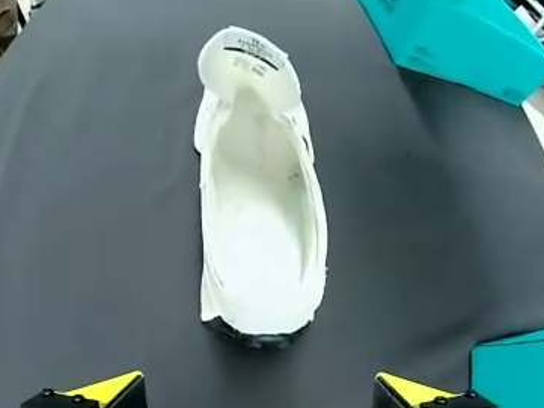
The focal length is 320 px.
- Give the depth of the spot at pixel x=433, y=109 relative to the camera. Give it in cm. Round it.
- Estimated at 40 cm.
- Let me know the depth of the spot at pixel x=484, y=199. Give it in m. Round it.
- Depth: 0.34 m.
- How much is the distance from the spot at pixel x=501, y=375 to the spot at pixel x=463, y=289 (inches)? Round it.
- Straight line: 4 in.
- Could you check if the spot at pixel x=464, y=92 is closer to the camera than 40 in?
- yes
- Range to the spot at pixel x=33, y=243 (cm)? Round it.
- Approximately 25 cm.
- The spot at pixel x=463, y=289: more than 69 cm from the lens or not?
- no
